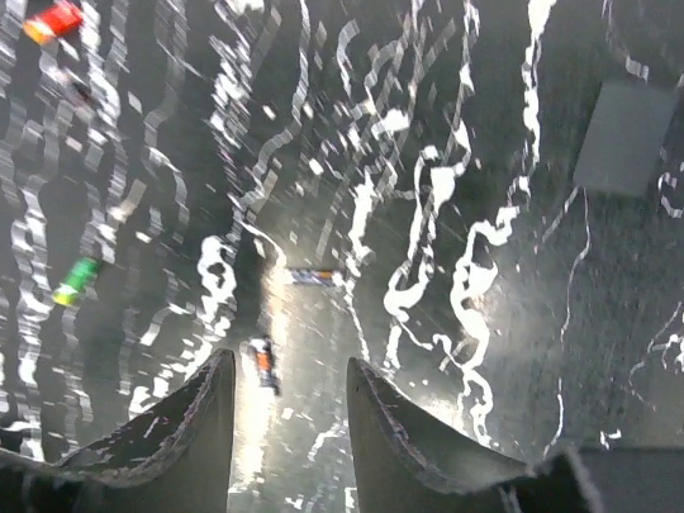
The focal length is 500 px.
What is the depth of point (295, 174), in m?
0.324
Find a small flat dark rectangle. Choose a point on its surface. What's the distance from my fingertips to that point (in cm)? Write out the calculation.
Where the fingertips would meet: pixel (295, 374), depth ≈ 14.9 cm
Small flat dark rectangle: pixel (626, 138), depth ≈ 26.8 cm
Ahead = object depth - fingertip depth = 26.8 - 14.9 = 11.9 cm
Right of the fingertips ≈ 17.9 cm
Down from the fingertips ≈ -11.3 cm
Straight-line distance = √(ahead² + right² + down²) = √(11.9² + 17.9² + (-11.3)²) = 24.3 cm
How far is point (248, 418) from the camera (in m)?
0.351
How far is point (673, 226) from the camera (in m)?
0.268
